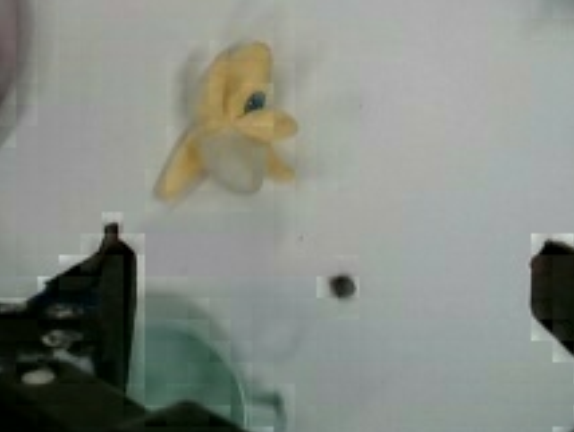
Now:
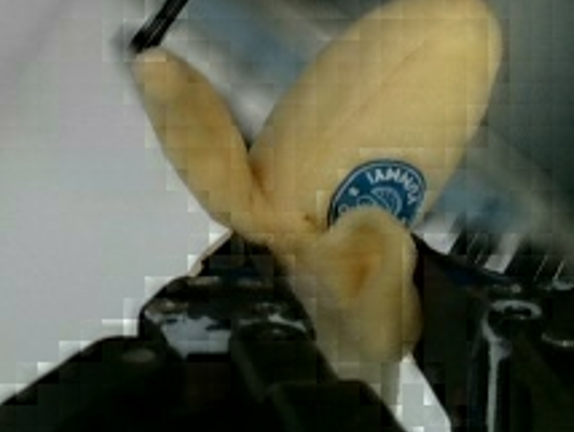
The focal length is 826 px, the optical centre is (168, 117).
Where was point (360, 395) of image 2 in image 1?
on the gripper
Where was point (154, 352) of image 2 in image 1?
on the gripper
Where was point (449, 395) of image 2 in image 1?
on the gripper
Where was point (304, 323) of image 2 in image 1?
on the gripper
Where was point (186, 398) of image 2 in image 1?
on the gripper
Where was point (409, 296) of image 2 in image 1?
on the gripper
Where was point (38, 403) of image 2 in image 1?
on the gripper
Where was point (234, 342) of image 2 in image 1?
on the gripper
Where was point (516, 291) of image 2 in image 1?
on the gripper
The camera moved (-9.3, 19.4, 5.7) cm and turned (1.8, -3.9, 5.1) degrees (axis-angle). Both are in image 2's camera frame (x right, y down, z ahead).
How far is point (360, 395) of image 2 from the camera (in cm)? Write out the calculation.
Same point in image 1: it moves with the camera, so can't triangulate
Estimated depth ≈ 8.9 cm
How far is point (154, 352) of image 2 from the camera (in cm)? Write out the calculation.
Same point in image 1: it moves with the camera, so can't triangulate
Estimated depth ≈ 10.7 cm
